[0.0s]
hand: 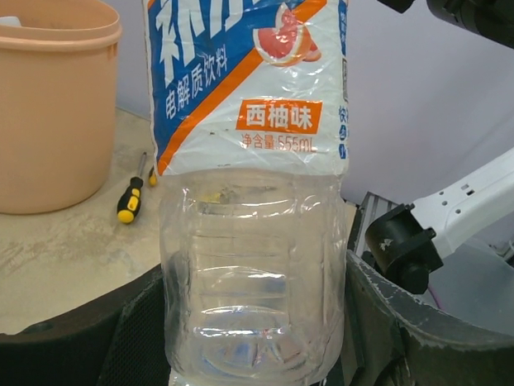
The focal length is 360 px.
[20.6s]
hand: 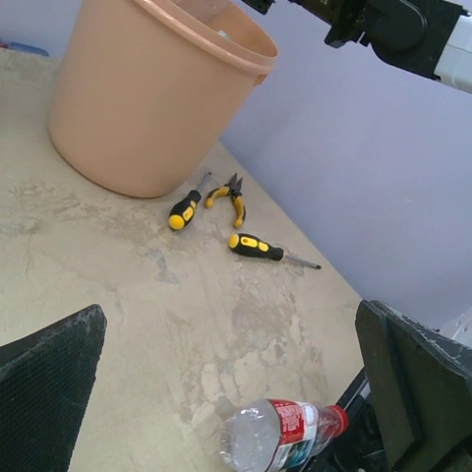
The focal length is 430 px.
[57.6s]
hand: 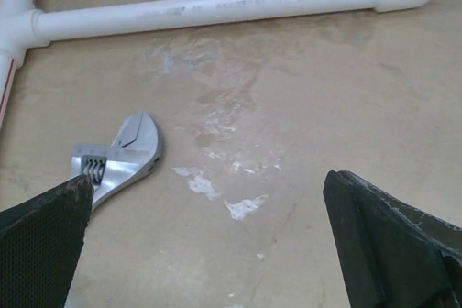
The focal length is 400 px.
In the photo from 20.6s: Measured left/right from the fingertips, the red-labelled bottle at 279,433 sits 0.026 m to the right.
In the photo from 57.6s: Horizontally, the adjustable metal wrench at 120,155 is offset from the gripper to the left.
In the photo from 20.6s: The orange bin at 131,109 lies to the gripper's left.
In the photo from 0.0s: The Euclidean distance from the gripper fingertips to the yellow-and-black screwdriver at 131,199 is 0.422 m.
